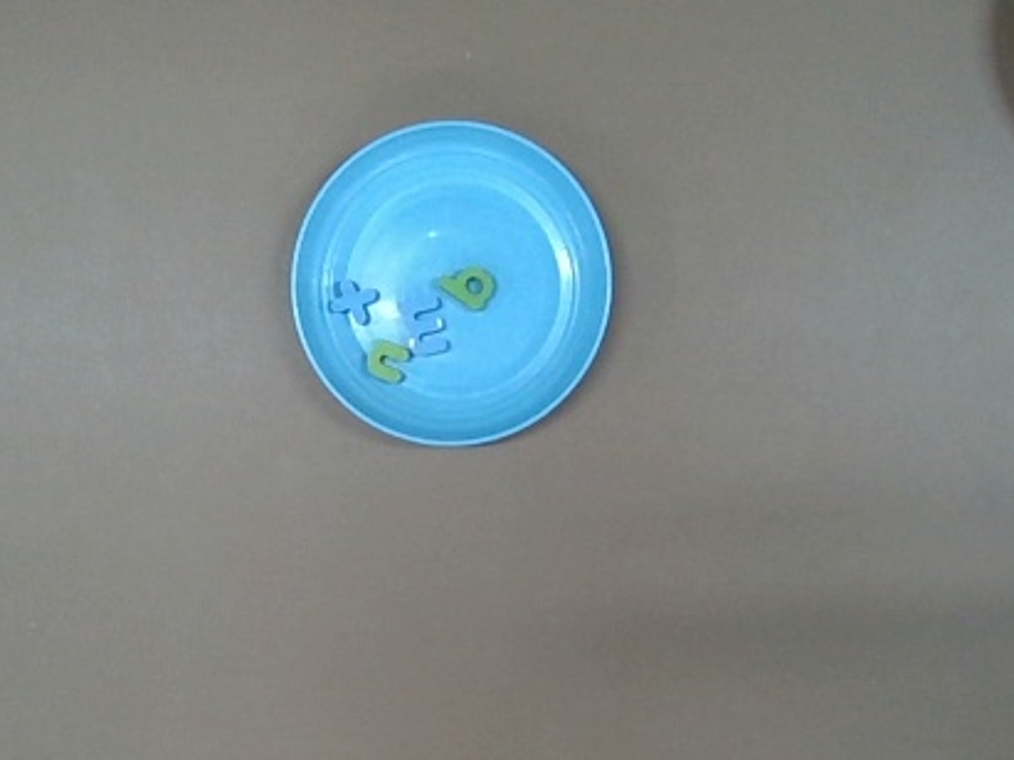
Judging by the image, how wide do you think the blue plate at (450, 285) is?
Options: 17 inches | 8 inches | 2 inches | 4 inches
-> 8 inches
